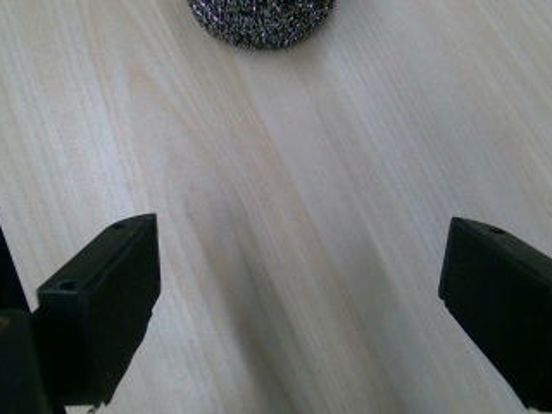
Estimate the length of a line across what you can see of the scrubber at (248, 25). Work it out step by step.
Physical span ≈ 4.3 cm
Edges: (200, 25), (318, 25)
Span in pixels = 318 − 200 = 118 px
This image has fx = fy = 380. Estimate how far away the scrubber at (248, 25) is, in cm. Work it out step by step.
Depth = focal length × physical span ÷ span in pixels = 380 × 4.3 ÷ 118 = 13.8 cm
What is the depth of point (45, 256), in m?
0.14
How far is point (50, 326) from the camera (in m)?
0.06
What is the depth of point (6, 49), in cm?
14.9
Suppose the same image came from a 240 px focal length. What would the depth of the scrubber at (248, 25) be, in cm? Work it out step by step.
Depth = focal length × physical span ÷ span in pixels = 240 × 4.3 ÷ 118 = 8.7 cm
